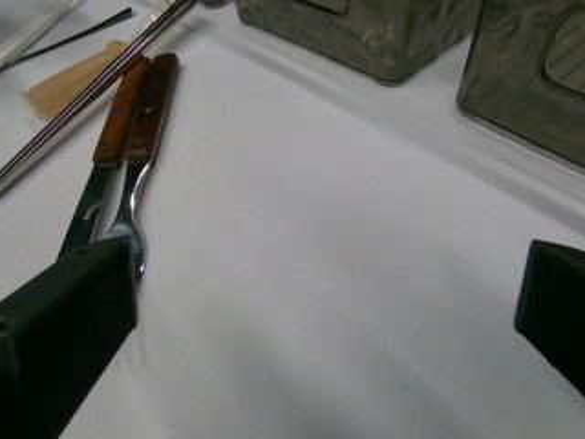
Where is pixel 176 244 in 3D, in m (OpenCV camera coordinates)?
(-0.051, 0.011, 0.174)

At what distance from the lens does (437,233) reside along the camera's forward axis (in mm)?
161

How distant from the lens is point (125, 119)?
0.713 ft

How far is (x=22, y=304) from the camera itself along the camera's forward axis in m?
0.060

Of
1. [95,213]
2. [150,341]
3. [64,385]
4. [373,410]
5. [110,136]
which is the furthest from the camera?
[110,136]

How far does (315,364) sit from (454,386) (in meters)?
0.044

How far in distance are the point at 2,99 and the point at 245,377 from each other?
0.876ft

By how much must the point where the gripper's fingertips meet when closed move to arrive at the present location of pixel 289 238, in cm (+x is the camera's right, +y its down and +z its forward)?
(-0.8, 0.2, 5.6)

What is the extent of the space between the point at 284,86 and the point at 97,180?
0.117 meters

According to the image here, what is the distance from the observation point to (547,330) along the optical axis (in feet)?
0.272

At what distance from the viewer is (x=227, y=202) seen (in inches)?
7.28

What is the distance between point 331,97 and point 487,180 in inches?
3.73

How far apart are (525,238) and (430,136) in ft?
0.220

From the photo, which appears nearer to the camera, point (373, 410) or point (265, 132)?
point (373, 410)

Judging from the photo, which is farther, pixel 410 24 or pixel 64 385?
pixel 410 24

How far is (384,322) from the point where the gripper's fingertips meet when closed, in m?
0.049

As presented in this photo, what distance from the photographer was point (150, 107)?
22.3cm

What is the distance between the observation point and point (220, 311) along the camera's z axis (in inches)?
5.94

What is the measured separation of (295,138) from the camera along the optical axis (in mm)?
207

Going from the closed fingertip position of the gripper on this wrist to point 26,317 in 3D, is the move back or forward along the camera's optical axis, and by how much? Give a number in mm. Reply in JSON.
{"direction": "back", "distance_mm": 56}

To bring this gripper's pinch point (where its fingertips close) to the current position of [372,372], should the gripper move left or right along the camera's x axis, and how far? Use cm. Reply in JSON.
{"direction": "right", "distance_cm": 2.0}

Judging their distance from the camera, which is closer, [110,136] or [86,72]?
[110,136]

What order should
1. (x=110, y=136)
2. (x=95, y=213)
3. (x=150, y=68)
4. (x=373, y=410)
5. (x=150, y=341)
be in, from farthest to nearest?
(x=150, y=68) → (x=110, y=136) → (x=95, y=213) → (x=150, y=341) → (x=373, y=410)

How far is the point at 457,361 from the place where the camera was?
130 mm

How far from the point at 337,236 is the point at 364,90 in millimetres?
101

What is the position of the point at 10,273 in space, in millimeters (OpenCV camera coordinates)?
(-126, 24, 174)

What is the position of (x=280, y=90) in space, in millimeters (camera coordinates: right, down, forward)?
(-7, -76, 234)
